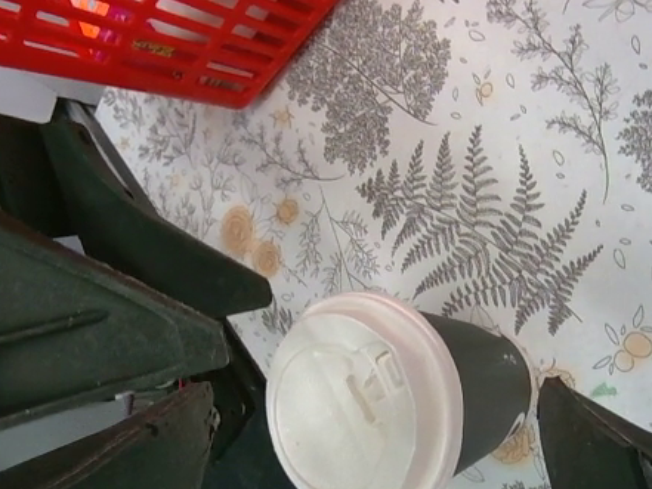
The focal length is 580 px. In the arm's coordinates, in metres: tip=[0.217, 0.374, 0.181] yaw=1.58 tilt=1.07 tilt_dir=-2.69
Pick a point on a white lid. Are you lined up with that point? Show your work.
White lid: pixel (365, 390)
Where the gripper would land if lowered vertically: (590, 374)
Offset right in the image ≈ -0.043 m
Offset up in the image ≈ -0.003 m
Image right, in the arm's axes = (cos(yaw), sin(yaw)) = (cos(1.58), sin(1.58)) = (-0.009, 1.000)
Image up, in the arm's axes = (-sin(yaw), cos(yaw)) = (-1.000, -0.009)
Move = offset right × image right + offset up × image up = -0.043 × (-0.009, 1.000) + (-0.003) × (-1.000, -0.009) = (0.003, -0.043) m
New position = tip + move = (0.217, 0.374) + (0.003, -0.043) = (0.220, 0.331) m
Length of the move = √(0.003² + (-0.043)²) = 0.043 m
Lined up (within 0.02 m)? 0.043 ≥ 0.02, so no
